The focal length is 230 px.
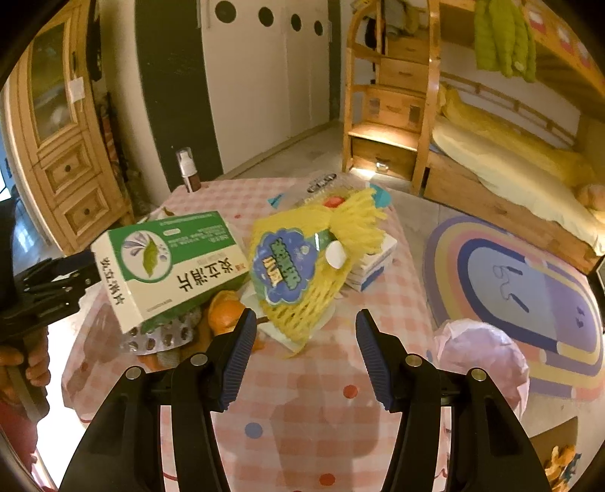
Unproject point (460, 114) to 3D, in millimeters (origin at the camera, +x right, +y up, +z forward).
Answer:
(1301, 1199, 1356)

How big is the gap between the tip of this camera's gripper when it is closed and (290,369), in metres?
0.090

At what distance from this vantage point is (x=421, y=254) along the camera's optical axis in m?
0.875

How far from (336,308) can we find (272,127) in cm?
166.5

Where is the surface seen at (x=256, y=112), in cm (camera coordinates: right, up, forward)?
(-32.8, 96.5, 131.6)

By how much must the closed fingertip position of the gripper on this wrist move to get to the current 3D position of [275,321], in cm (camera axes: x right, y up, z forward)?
(-2.7, -1.9, 7.1)

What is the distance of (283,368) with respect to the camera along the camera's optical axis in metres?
0.193

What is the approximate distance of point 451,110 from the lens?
1.330 metres

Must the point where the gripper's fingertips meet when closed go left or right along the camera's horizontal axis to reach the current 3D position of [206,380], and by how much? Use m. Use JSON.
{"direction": "left", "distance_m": 0.034}

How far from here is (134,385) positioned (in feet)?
0.176

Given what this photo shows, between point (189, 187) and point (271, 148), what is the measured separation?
1379mm

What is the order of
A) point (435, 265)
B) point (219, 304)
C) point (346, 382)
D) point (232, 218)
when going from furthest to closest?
1. point (435, 265)
2. point (232, 218)
3. point (219, 304)
4. point (346, 382)

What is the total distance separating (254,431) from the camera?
0.493 feet

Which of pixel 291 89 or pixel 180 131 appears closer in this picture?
pixel 180 131

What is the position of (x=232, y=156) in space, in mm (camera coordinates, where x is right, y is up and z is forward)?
(-459, 634, 1321)

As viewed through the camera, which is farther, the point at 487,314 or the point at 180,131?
the point at 180,131

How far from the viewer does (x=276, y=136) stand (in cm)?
161.1

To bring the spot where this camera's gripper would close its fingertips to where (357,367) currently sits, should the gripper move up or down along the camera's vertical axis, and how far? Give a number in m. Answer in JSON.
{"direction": "down", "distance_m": 0.062}

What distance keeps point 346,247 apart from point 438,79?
3.823ft

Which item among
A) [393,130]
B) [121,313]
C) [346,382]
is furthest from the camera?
[393,130]

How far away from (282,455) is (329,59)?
266.7cm

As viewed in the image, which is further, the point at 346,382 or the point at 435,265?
the point at 435,265

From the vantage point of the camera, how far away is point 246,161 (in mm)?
1451

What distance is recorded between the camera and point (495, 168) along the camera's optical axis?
813 mm

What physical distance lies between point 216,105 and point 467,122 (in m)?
1.884

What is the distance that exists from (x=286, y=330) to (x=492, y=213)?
1.336 meters

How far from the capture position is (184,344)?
0.189 m
